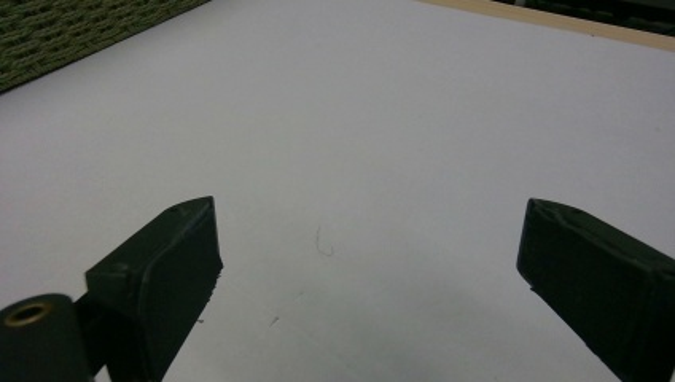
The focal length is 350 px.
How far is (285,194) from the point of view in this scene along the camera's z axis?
22.1 cm

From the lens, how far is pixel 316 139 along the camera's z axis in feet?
0.83

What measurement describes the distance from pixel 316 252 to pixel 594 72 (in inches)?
11.33

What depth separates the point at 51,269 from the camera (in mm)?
192

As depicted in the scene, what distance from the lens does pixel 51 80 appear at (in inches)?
12.54

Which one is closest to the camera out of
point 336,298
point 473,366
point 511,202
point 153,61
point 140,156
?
point 473,366

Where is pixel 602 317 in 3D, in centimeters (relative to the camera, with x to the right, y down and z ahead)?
(5.5, 2.6, 7.1)

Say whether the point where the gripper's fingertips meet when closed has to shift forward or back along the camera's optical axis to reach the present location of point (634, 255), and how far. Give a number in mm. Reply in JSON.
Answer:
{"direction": "back", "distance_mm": 47}

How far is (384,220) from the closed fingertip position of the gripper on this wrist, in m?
0.10

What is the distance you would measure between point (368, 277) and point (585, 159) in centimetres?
17.1

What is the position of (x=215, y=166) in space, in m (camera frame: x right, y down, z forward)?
(-0.084, -0.017, 0.240)

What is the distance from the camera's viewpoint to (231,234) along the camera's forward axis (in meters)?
0.20

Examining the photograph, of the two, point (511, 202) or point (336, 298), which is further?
point (511, 202)

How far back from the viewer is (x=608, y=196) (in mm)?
211

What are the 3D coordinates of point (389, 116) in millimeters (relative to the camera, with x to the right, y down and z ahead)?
(40, -57, 267)

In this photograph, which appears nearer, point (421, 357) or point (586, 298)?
point (586, 298)

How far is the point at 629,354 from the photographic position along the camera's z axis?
0.214 feet

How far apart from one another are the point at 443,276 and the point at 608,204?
0.384 ft

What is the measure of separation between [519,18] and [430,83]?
0.565ft

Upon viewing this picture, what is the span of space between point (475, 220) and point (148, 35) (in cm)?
37.5

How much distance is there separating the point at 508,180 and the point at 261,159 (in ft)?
0.54

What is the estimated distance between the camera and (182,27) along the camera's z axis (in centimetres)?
37.8

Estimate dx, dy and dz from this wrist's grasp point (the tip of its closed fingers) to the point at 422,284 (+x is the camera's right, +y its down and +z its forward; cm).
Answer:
(3.6, 4.2, 6.7)

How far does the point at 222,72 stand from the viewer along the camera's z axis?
31.6cm

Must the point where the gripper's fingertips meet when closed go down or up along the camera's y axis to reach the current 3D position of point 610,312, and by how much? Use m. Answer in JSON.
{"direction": "down", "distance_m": 0.018}

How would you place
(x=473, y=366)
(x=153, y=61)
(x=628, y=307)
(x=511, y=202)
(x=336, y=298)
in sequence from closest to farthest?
(x=628, y=307) → (x=473, y=366) → (x=336, y=298) → (x=511, y=202) → (x=153, y=61)
